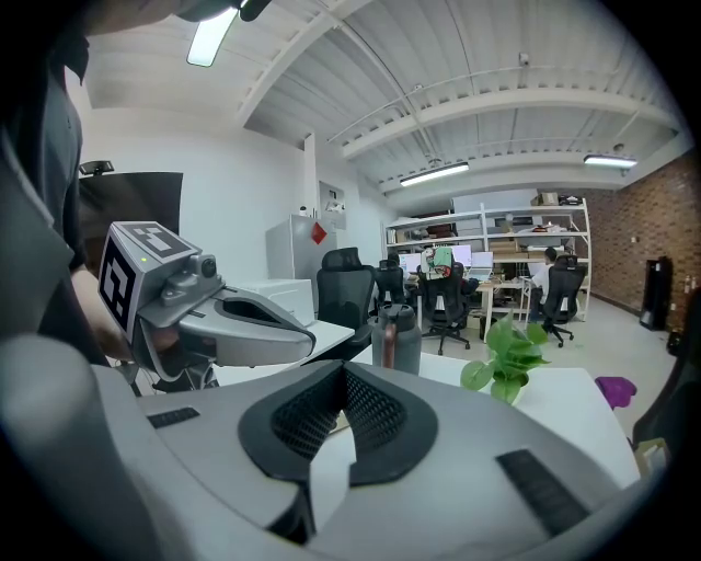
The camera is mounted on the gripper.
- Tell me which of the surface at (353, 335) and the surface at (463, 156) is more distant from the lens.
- the surface at (463, 156)
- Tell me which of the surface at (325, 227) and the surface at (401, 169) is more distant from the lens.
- the surface at (401, 169)
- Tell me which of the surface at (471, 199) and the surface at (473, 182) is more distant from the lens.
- the surface at (471, 199)
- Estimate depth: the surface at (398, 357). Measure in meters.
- 0.4 m
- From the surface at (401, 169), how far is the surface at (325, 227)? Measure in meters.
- 2.5 m
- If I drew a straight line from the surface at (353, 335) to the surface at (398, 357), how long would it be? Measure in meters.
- 0.5 m
